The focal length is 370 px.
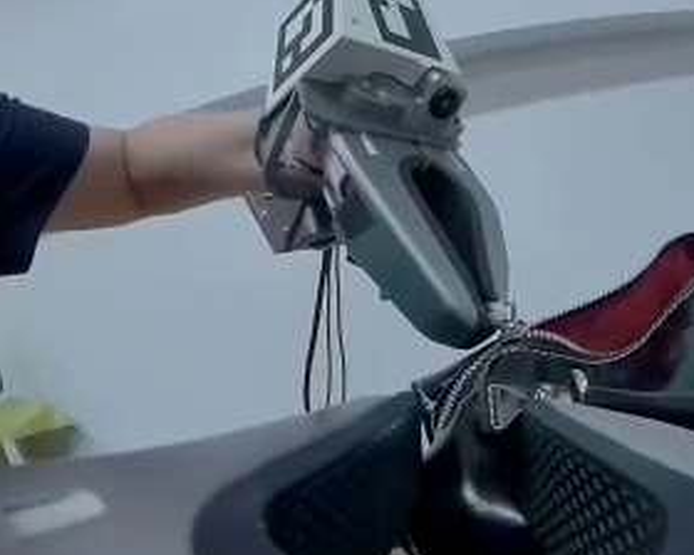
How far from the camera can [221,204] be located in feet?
3.46

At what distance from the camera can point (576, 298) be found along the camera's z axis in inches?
35.84

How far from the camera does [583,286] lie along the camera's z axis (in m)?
0.90

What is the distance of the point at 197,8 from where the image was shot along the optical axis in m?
0.87

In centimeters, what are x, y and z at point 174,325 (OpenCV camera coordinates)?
(-51.3, 14.8, 115.5)

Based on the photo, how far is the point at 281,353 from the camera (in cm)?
109.8

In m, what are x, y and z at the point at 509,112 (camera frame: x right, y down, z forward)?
(0.411, -0.435, 0.859)

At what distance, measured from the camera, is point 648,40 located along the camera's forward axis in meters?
0.71

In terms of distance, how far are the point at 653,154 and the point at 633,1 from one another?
44.3 cm

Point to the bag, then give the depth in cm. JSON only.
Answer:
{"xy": [474, 464], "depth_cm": 10.0}

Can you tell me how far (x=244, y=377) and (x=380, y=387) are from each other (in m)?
0.40

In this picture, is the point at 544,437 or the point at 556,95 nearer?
the point at 544,437

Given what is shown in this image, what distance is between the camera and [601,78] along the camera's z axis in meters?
0.78

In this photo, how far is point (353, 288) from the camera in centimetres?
101.9

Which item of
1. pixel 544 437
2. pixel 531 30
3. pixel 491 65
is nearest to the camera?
pixel 544 437

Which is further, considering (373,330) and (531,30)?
(373,330)

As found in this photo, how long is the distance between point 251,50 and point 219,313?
70.1cm

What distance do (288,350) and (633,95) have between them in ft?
4.03
